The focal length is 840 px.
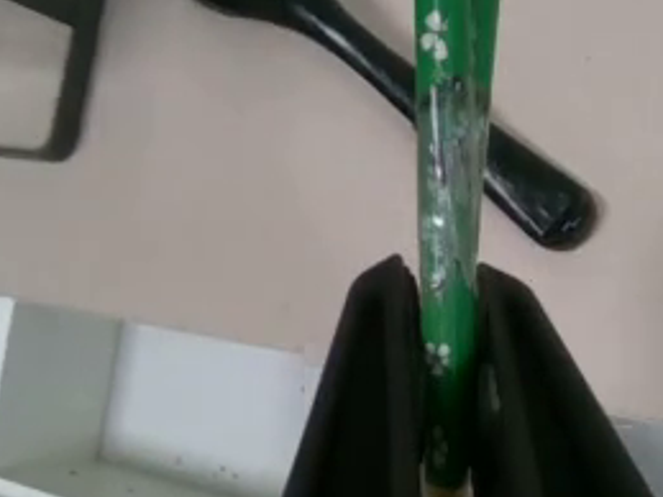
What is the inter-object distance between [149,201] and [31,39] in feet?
0.251

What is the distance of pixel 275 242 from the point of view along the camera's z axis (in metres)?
0.260

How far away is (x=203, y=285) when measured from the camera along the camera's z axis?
0.268 m

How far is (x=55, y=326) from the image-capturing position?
711 mm

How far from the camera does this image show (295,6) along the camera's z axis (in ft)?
0.790

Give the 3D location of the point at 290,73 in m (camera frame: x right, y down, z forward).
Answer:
(-0.012, -0.054, 0.266)

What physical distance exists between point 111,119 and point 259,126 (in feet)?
0.190

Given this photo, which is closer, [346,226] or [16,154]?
[346,226]

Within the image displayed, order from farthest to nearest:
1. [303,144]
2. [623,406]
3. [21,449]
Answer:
1. [21,449]
2. [303,144]
3. [623,406]

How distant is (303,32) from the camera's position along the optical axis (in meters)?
0.243

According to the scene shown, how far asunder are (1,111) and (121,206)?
0.199 ft

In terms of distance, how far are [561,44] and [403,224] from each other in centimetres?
6.7

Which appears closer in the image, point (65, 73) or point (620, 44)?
point (620, 44)

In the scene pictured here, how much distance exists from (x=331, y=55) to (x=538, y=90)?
6.6cm

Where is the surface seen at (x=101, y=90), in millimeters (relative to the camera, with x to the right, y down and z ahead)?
(-78, -53, 296)

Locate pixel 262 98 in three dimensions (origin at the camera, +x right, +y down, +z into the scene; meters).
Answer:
(-0.021, -0.047, 0.270)

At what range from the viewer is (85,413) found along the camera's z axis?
2.478 feet

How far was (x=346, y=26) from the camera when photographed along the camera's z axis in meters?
0.234

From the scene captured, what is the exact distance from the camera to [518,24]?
24.0 centimetres

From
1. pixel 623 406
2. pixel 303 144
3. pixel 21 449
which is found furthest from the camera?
pixel 21 449

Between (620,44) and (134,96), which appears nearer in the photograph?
(620,44)

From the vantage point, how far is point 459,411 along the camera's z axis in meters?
0.111

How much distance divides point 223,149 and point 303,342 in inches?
2.69
